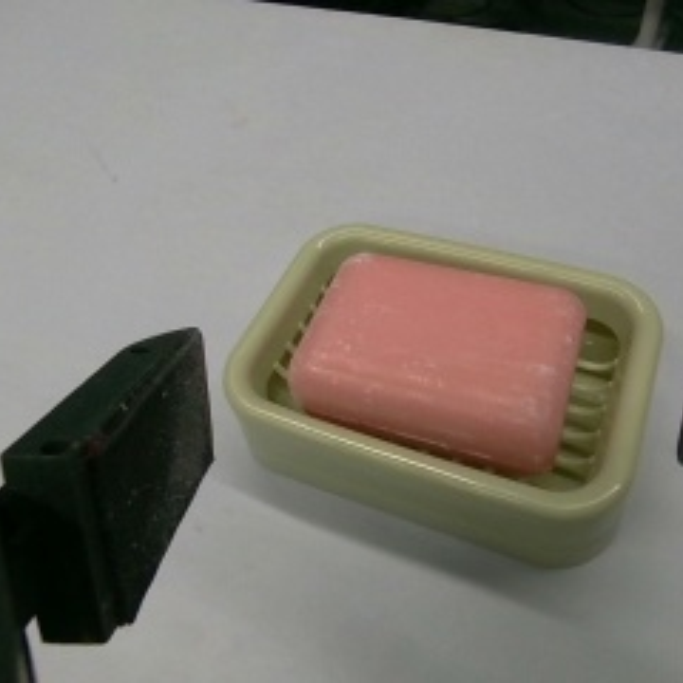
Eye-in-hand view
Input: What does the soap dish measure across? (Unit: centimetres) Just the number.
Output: 12.1
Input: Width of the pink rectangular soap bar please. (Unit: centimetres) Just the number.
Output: 7.4
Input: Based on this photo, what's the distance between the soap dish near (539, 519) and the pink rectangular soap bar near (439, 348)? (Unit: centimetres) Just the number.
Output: 5.1
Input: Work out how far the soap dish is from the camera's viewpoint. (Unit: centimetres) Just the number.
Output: 15.7
